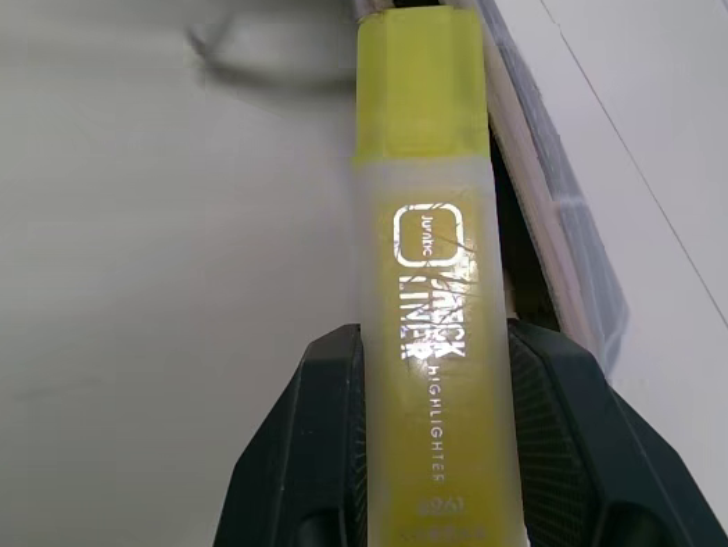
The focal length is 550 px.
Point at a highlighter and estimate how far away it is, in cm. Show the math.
Position in the image: (438, 340)
Edges: (360, 326), (504, 321)
Size in the image = sqrt((504 - 360)**2 + (326 - 321)**2) = 144 px
Real size ~ 2.3 cm
Distance from the camera = focal length * real size / size in the image = 550 * 2.3 / 144 = 8.8 cm
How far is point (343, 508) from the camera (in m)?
0.059
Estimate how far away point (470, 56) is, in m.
0.099
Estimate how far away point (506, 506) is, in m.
0.080
